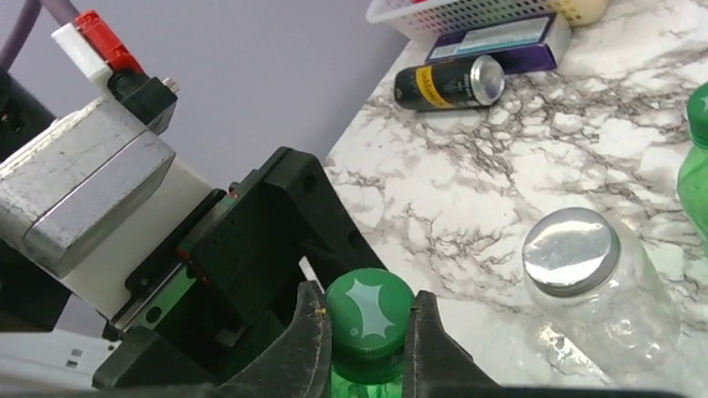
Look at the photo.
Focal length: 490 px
**Question:** To keep the dark can at (463,82) in view, which half of the photo should you cover, the right or left?
A: right
B: left
**Answer:** B

**Question:** If a marble started at the dark can at (463,82) and rolled straight toward the right edge of the photo, would it cross the photo's centre line?
A: yes
B: no
**Answer:** B

